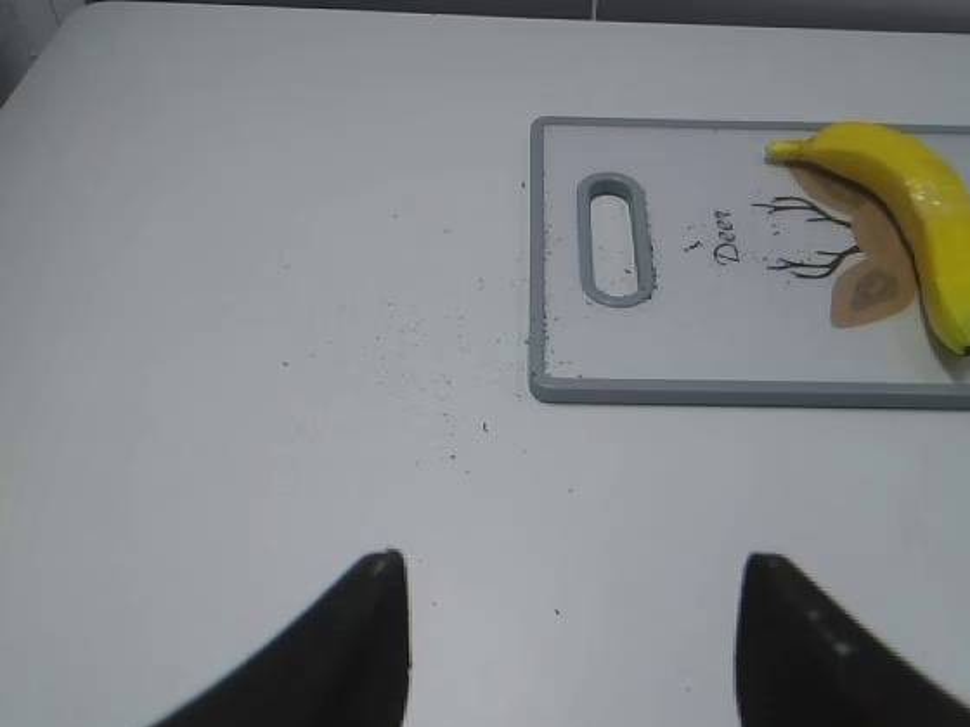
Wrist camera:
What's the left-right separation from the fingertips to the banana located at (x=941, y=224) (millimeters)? 193 millimeters to the right, roughly.
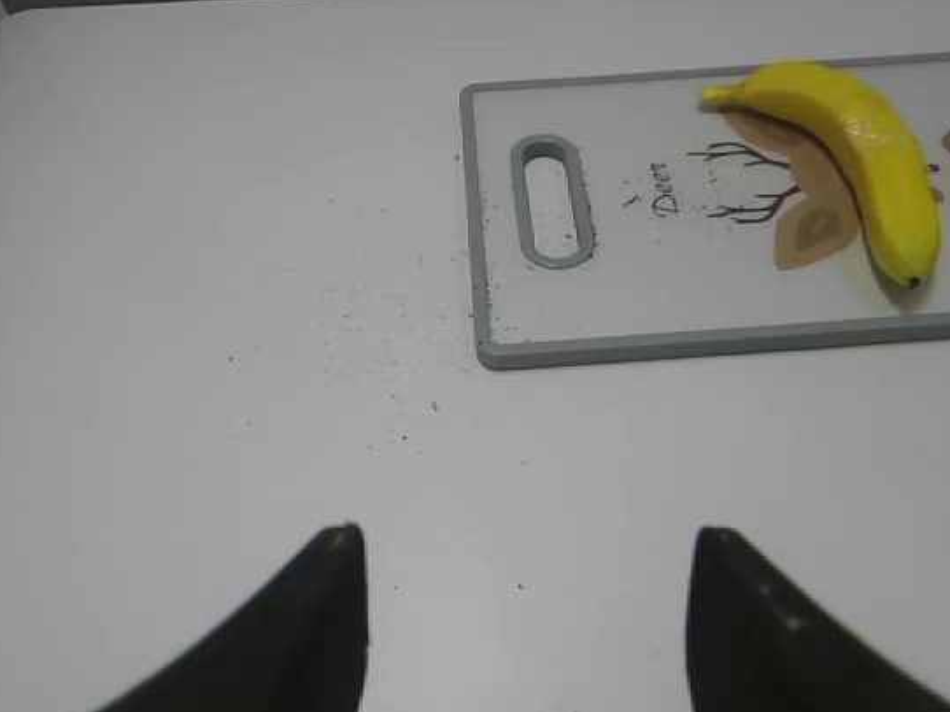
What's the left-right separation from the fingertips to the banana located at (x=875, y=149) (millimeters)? 183 millimeters to the right, roughly.
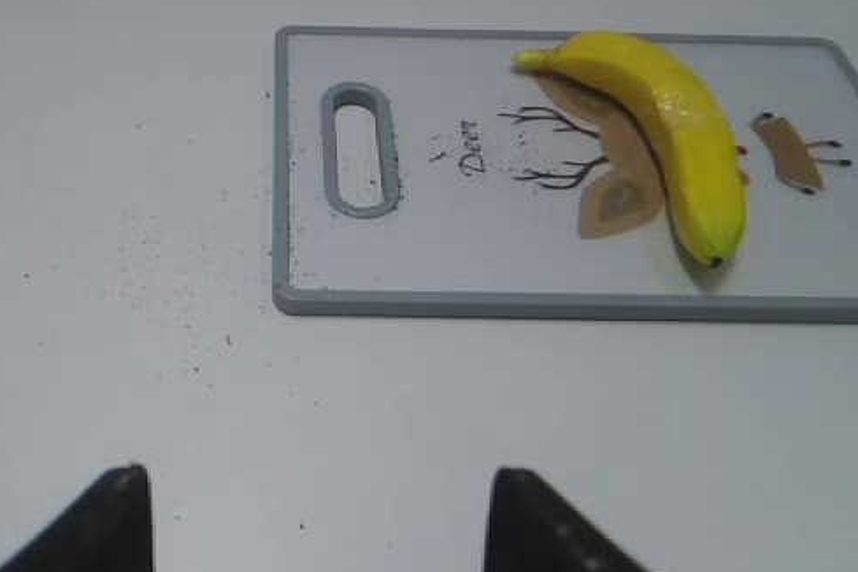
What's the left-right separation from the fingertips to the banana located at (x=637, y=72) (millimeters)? 179 millimeters to the right, roughly.
